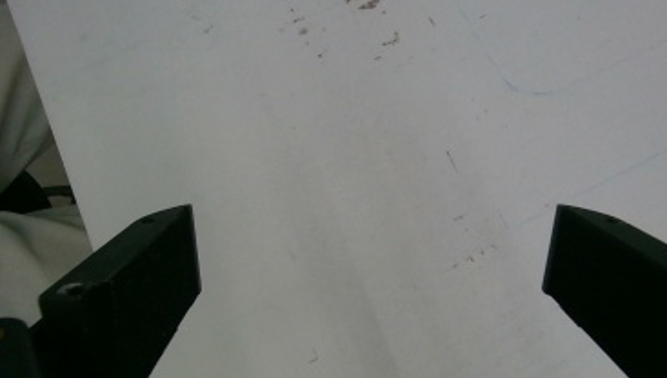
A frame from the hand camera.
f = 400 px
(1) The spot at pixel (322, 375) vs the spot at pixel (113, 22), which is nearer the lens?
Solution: spot at pixel (322, 375)
